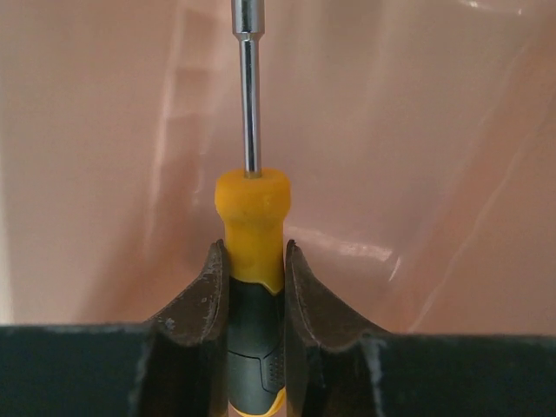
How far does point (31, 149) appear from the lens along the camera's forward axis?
15.3 centimetres

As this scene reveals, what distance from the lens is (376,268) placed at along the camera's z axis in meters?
0.267

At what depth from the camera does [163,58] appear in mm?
222

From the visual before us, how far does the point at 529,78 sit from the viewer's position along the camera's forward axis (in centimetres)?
19.8

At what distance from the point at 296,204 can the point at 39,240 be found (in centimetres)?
15.5

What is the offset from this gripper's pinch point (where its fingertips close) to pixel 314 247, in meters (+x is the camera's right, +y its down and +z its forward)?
(0.032, 0.011, 0.123)

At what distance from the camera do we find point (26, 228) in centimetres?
16.6

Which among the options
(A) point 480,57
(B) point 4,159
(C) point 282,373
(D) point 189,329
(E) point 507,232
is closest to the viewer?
(D) point 189,329

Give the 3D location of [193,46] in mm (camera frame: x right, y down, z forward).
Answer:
(-53, -101, 232)

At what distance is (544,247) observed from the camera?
0.227 m

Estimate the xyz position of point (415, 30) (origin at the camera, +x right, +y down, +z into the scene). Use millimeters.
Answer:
(74, -96, 203)

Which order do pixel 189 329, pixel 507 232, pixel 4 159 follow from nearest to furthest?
pixel 189 329 → pixel 4 159 → pixel 507 232

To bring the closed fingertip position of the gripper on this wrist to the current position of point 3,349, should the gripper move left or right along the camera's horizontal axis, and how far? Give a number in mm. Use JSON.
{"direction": "left", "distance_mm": 18}

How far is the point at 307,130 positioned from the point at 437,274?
0.130m

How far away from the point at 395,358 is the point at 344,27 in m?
0.212

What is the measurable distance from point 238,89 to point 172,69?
4.3 centimetres

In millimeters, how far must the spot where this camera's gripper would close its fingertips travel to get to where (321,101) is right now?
120

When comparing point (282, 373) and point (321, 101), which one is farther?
point (321, 101)

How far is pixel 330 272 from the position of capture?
0.912 feet

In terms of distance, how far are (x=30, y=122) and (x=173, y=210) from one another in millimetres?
142

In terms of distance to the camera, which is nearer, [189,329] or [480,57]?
[189,329]

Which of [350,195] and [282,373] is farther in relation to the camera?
[350,195]

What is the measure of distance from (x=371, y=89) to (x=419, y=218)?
0.088 metres

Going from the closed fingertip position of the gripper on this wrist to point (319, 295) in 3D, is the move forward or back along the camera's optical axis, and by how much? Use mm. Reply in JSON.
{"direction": "back", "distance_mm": 57}

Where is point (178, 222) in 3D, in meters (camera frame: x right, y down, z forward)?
(-0.078, 0.011, 0.290)

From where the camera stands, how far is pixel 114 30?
0.178 m

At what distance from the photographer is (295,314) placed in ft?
0.270
